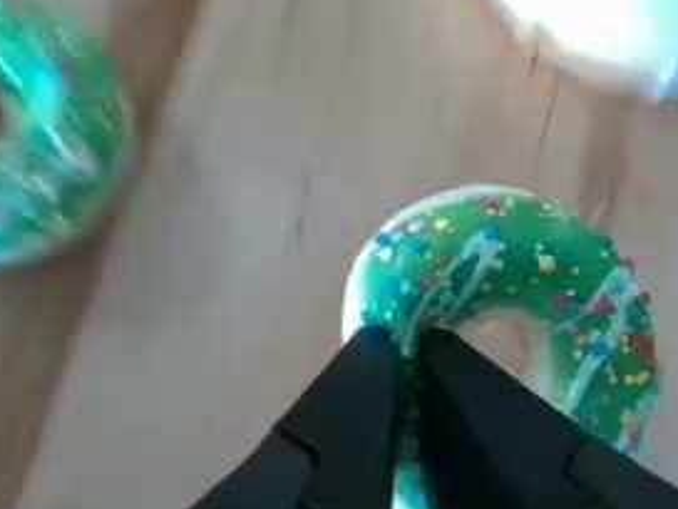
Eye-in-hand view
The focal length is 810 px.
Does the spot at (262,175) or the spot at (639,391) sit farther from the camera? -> Probably the spot at (262,175).
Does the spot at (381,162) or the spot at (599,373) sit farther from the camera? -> Probably the spot at (381,162).
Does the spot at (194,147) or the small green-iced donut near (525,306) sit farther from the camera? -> Probably the spot at (194,147).
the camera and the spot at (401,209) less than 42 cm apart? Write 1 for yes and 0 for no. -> 1
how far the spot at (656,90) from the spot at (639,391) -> I'd say 10.3 cm.
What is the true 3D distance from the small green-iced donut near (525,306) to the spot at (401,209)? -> approx 5.8 cm
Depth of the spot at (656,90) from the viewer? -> Estimated at 19.3 cm.
